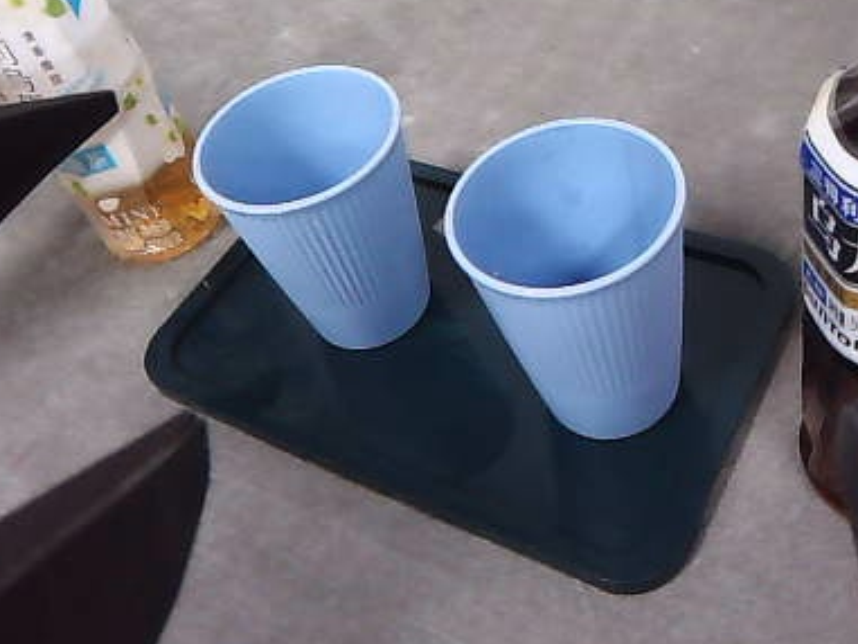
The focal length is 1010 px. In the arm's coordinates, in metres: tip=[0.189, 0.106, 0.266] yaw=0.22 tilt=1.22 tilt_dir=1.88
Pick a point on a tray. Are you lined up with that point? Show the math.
Tray: pixel (431, 419)
Spot straight below the gripper: below the picture
Offset right in the picture: about -0.095 m
Offset up in the picture: about 0.178 m
Picture right, in the arm's axes = (cos(yaw), sin(yaw)) = (cos(0.22), sin(0.22)) = (0.976, 0.218)
Picture up, in the arm's axes = (-sin(yaw), cos(yaw)) = (-0.218, 0.976)
Move = offset right * picture right + offset up * picture up = -0.095 * (0.976, 0.218) + 0.178 * (-0.218, 0.976) = (-0.132, 0.153) m
Goal = tip + move = (0.189, 0.106) + (-0.132, 0.153) = (0.057, 0.259) m
Distance to move = sqrt((-0.132)^2 + 0.153^2) = 0.202 m
Lined up (within 0.02 m)? 0.202 >= 0.02, so no
